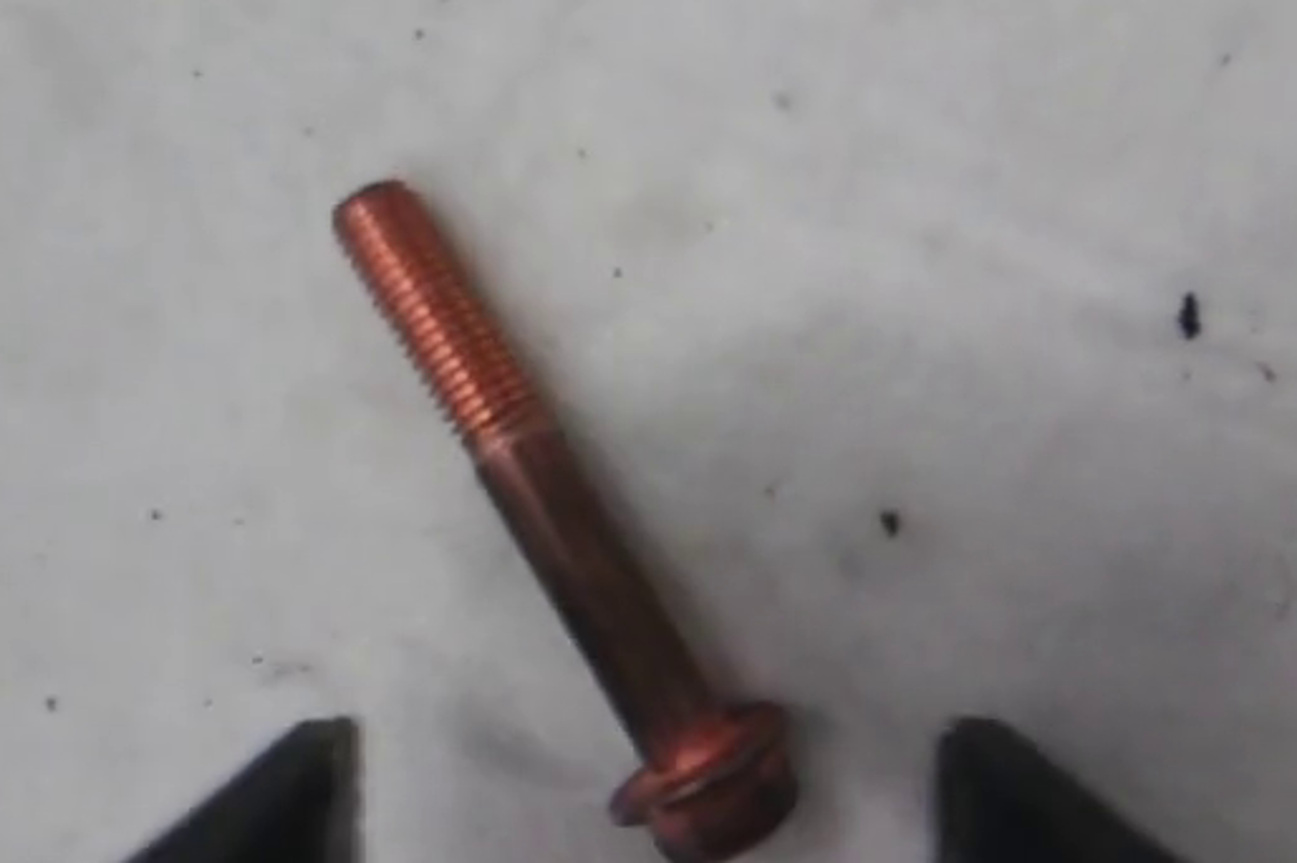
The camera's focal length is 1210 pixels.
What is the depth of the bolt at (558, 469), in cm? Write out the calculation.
Physical span: about 7.4 cm
Opposite edges: (443, 225), (740, 852)
Span in the image = sqrt((740 - 443)^2 + (852 - 225)^2) = 694 px
Depth = focal length * physical span / span in the image = 1210 * 7.4 / 694 = 12.9 cm
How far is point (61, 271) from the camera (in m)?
0.140
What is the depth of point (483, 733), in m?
0.142
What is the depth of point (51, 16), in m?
0.134
